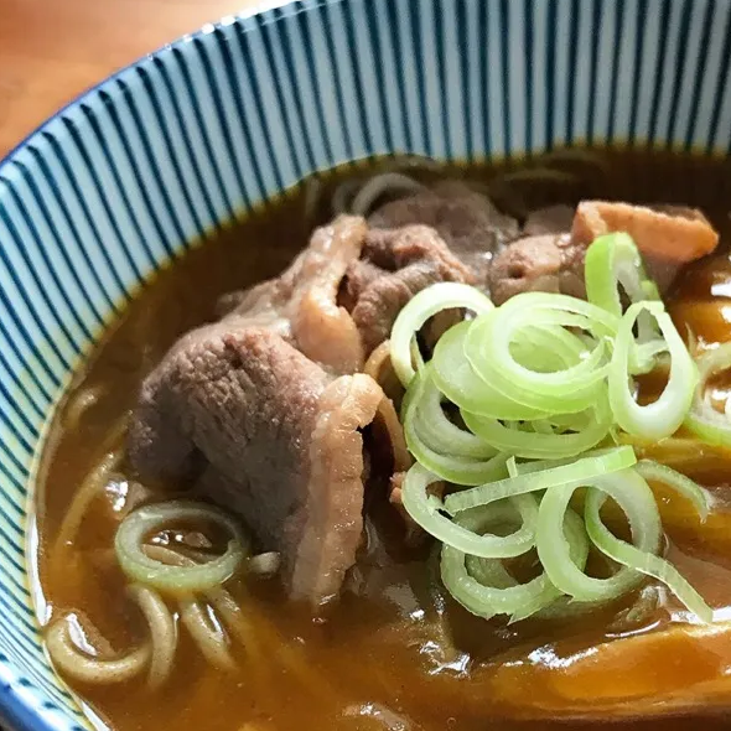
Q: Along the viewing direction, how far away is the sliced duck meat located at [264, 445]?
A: 273 millimetres
